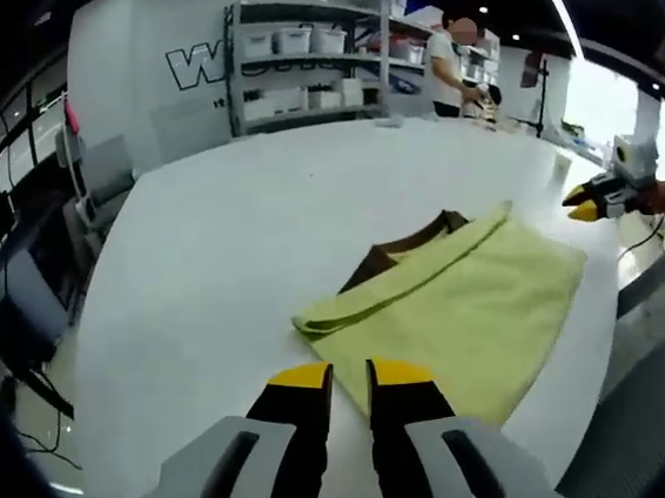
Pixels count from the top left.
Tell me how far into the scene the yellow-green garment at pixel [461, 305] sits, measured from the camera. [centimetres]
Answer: About 21.7 centimetres.
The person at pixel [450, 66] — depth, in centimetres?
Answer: About 125.9 centimetres.
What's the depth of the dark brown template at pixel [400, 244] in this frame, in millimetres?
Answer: About 287 millimetres.
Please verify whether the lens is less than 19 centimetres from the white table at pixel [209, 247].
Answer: No.
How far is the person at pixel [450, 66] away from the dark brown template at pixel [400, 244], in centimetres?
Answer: About 176.5 centimetres.
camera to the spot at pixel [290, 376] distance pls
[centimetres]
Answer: About 9.3 centimetres.
